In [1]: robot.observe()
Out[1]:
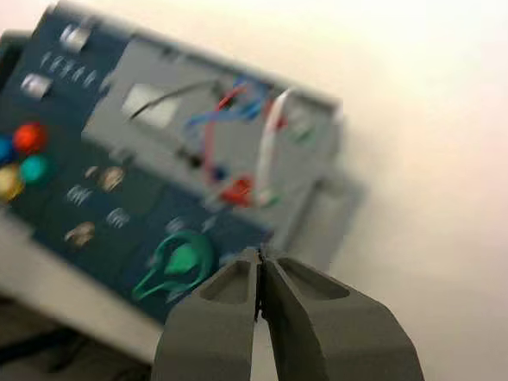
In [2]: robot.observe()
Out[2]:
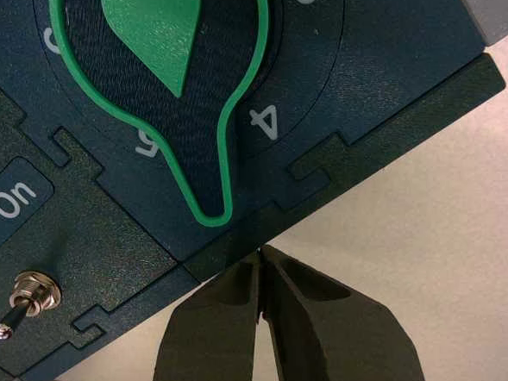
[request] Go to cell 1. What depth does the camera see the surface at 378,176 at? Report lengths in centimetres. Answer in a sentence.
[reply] The surface at 378,176 sits about 37.1 centimeters away.
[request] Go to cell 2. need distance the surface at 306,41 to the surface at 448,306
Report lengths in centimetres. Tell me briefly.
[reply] Just about 19.3 centimeters.
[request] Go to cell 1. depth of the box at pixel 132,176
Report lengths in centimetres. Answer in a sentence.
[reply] The box at pixel 132,176 sits about 32.0 centimeters away.
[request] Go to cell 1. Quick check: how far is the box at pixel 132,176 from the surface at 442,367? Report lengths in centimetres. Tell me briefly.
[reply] Just about 32.0 centimeters.
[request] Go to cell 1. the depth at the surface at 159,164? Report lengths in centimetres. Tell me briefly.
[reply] About 31.8 centimeters from the camera.
